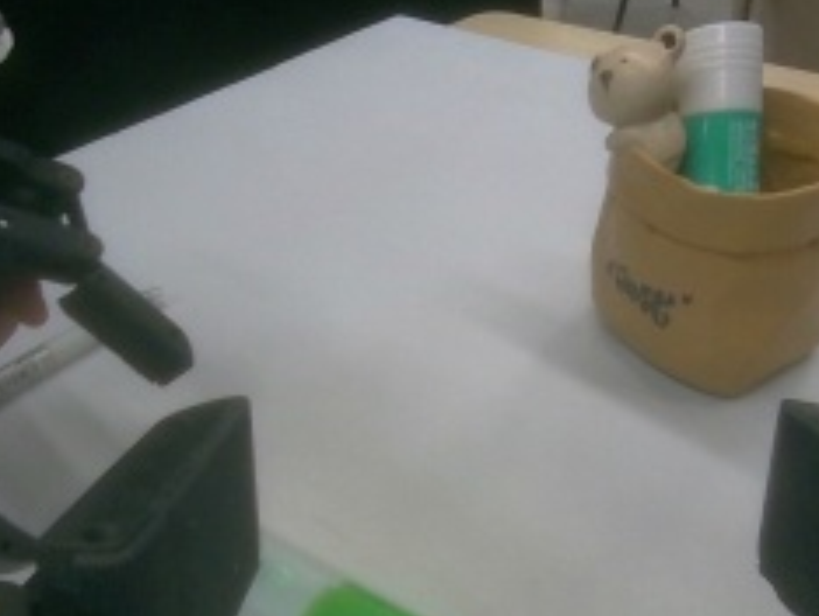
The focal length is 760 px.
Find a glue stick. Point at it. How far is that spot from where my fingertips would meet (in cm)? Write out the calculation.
Where the fingertips would meet: at (499, 451), depth ≈ 11.2 cm
Glue stick: at (715, 64), depth ≈ 22.9 cm
Forward = object depth − fingertip depth = 22.9 − 11.2 = 11.7 cm
Right of the fingertips ≈ 7.5 cm
Down from the fingertips ≈ -10.8 cm
Distance = √(forward² + right² + down²) = √(11.7² + 7.5² + (-10.8)²) = 17.6 cm
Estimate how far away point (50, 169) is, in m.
0.228
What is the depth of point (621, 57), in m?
0.223
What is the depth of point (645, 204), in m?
0.229
